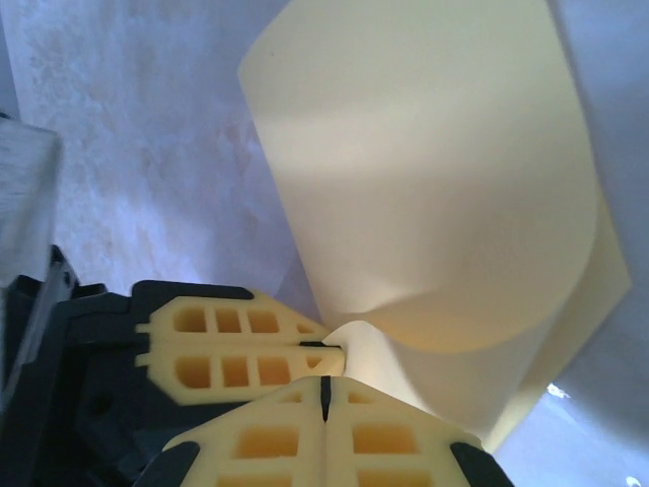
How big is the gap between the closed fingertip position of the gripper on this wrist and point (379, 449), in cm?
2.3

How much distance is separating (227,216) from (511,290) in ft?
0.415

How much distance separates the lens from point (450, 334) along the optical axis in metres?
0.111

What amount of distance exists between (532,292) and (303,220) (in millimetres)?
80

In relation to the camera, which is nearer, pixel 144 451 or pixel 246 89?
pixel 144 451

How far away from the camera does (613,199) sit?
0.258 feet

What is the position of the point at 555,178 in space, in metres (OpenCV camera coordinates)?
(0.050, -0.015, 0.085)

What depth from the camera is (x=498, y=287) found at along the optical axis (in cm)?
9.9

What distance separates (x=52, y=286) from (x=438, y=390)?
0.127m

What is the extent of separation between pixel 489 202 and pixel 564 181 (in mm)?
17

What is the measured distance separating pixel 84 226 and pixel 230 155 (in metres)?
0.259

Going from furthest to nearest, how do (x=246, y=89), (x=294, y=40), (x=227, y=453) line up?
(x=246, y=89) > (x=294, y=40) > (x=227, y=453)

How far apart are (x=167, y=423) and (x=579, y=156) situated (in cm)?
11.2

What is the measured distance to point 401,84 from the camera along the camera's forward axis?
0.108m

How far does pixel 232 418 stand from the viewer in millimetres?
71

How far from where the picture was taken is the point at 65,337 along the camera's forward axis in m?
0.109

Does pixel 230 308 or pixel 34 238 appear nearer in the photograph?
pixel 34 238

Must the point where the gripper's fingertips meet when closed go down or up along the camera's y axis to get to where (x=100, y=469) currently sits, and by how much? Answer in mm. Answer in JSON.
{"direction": "down", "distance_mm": 24}

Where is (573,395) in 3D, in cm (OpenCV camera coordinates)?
(5.7, 3.4, 9.1)

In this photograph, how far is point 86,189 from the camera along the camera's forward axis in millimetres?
333

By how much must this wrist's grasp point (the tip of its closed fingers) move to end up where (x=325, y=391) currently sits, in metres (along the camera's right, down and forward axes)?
(-0.001, -0.006, -0.011)

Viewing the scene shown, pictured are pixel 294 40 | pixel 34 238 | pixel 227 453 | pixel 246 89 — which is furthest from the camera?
pixel 246 89

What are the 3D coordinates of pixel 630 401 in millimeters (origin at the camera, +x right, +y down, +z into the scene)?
(64, 32, 83)

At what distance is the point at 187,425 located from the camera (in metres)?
0.100

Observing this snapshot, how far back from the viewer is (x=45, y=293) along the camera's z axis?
125mm

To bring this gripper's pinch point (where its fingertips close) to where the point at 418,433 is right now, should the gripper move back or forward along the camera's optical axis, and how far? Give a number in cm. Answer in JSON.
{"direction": "back", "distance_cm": 2.7}

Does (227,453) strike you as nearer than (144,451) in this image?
Yes
